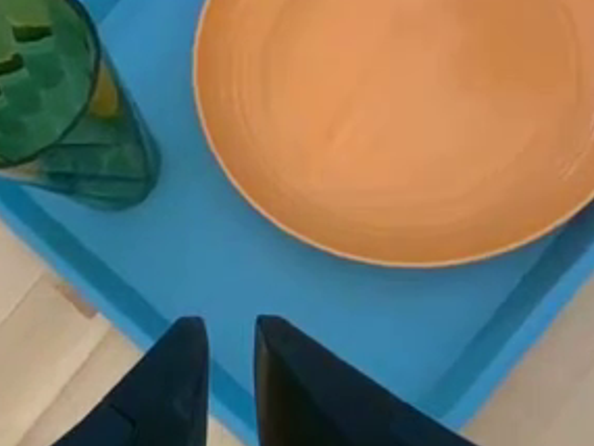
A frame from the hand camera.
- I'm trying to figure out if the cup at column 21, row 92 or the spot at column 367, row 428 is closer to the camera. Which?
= spot at column 367, row 428
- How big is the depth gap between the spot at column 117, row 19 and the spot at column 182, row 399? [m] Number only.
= 0.376
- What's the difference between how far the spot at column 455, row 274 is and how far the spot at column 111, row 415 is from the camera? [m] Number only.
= 0.339
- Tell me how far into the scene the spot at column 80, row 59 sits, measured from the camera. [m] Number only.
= 0.327
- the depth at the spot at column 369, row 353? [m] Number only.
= 0.401
